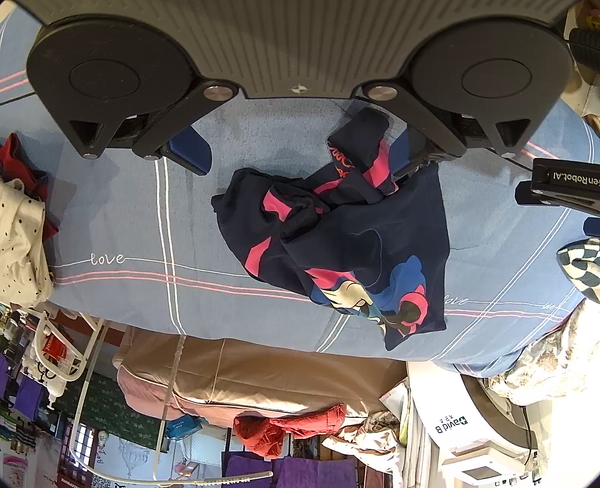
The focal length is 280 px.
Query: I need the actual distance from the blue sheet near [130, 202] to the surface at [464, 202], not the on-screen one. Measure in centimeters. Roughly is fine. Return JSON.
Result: {"answer_cm": 48}
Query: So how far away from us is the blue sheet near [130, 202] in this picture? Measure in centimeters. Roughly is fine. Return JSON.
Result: {"answer_cm": 34}
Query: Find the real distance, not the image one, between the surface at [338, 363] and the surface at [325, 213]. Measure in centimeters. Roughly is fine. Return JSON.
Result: {"answer_cm": 113}
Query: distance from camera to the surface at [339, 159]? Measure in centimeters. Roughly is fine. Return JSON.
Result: {"answer_cm": 29}
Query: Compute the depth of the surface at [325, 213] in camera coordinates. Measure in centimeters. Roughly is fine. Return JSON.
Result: {"answer_cm": 33}
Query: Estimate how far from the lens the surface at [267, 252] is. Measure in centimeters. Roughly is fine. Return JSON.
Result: {"answer_cm": 35}
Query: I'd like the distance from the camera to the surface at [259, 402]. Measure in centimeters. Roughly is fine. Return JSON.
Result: {"answer_cm": 106}
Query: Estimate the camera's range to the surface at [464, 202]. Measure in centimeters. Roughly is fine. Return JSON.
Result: {"answer_cm": 34}
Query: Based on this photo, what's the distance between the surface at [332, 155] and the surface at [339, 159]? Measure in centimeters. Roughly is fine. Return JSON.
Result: {"answer_cm": 1}
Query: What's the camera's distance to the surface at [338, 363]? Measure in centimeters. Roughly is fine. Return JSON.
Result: {"answer_cm": 125}
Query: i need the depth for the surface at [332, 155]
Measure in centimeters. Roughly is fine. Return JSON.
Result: {"answer_cm": 29}
